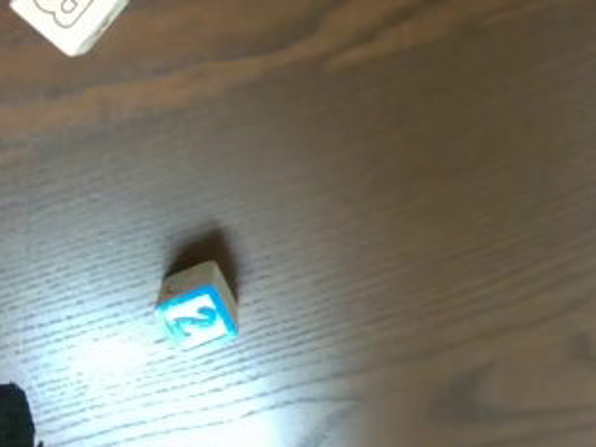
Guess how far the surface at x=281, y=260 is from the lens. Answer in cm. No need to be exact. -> 31 centimeters.
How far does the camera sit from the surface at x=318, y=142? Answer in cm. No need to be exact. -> 30 centimeters.
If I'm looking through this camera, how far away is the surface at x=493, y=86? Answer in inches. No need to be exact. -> 12 inches.
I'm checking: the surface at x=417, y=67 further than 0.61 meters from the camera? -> No.
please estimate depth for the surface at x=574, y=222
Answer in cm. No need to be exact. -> 32 centimeters.
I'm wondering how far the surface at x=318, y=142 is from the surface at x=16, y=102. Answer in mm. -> 137 millimeters.
